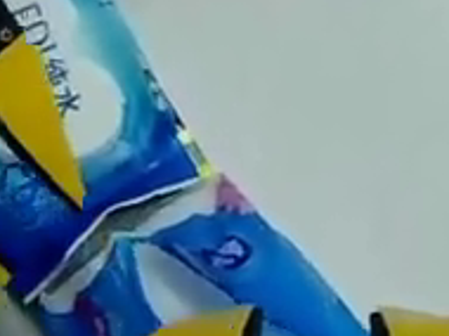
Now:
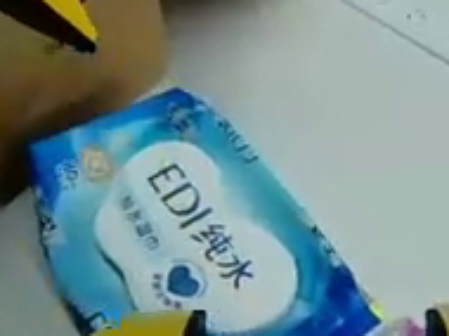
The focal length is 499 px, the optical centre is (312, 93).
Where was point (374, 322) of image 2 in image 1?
[192, 174]
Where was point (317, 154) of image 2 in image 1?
[186, 17]
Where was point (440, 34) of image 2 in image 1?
out of view
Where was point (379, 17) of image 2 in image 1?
out of view
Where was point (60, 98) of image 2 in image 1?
out of view
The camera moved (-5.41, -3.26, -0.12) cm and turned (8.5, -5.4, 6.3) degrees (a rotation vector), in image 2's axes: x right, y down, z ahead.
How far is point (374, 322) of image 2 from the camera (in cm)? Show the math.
In image 1: (192, 174)
Lens distortion: too large to triangulate
Estimated depth: about 20.2 cm
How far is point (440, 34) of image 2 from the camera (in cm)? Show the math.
In image 1: out of view, so can't triangulate
Estimated depth: about 40.5 cm
